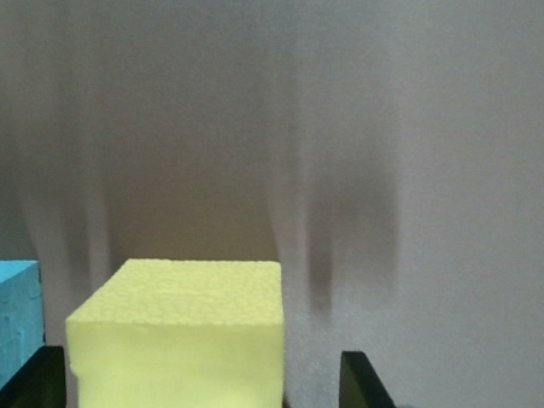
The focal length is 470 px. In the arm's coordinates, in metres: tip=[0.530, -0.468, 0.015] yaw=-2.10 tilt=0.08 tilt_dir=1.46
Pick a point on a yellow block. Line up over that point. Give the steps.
Yellow block: at (174, 374)
Going straight down, the gripper lands at: (203, 375)
Offset right in the picture ≈ -0.001 m
Offset up in the picture ≈ 0.021 m
Picture right, in the arm's axes = (cos(yaw), sin(yaw)) = (cos(-2.10), sin(-2.10)) = (-0.505, -0.863)
Picture up, in the arm's axes = (-sin(yaw), cos(yaw)) = (0.863, -0.505)
Move = offset right × picture right + offset up × picture up = -0.001 × (-0.505, -0.863) + 0.021 × (0.863, -0.505) = (0.019, -0.010) m
New position = tip + move = (0.530, -0.468) + (0.019, -0.010) = (0.549, -0.478) m
Length of the move = √(0.019² + (-0.010)²) = 0.021 m
Lined up to begin with (within 0.02 m)? 0.021 ≥ 0.02, so no
